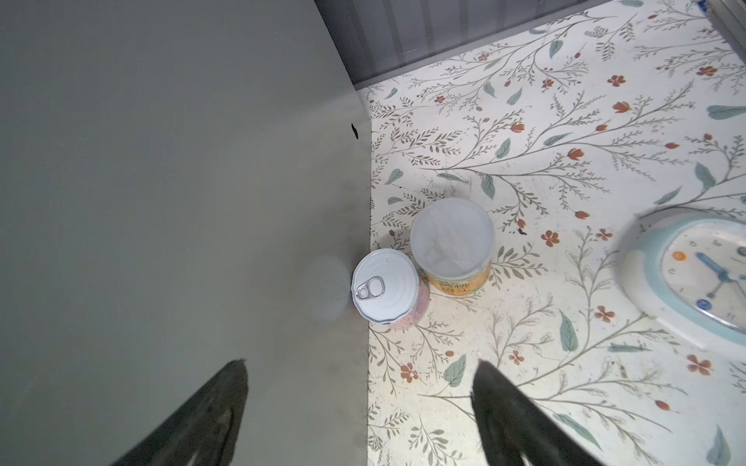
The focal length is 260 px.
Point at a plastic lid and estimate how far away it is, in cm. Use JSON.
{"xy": [452, 237], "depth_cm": 24.3}
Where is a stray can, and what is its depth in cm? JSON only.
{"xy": [389, 290], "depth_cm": 27.2}
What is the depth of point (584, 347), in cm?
24.1
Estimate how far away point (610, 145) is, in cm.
29.7
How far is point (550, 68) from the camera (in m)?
0.364
